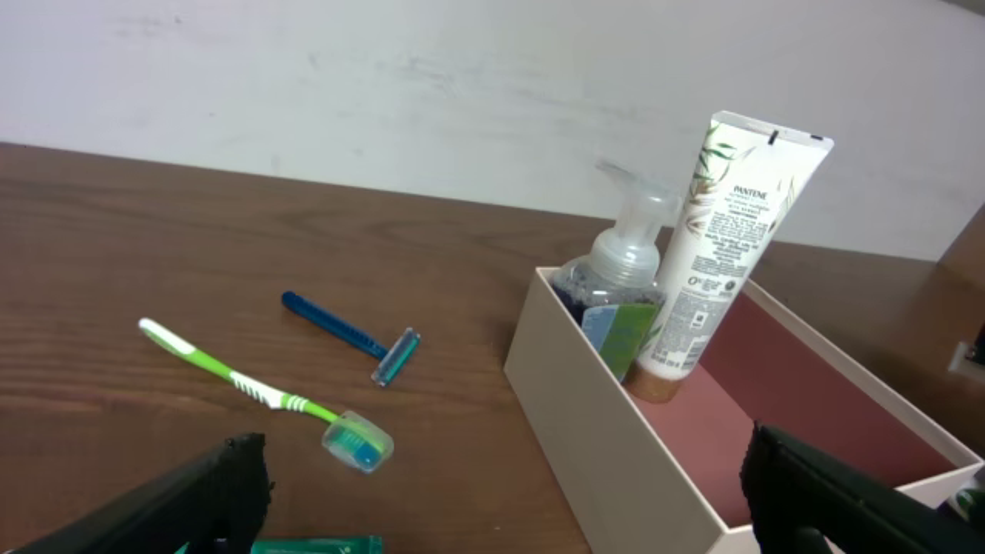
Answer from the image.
**Question:** which object is closer to the fingertips, the blue handle or the box located at (644, 459)? just the name please.
**Answer:** box

**Question:** which way would the tube have to go, left or right, to be in the middle of the frame horizontally?
**Answer:** left

**Question:** Regarding the picture, is the tube down or up from the box located at (644, 459)?
**Answer:** up

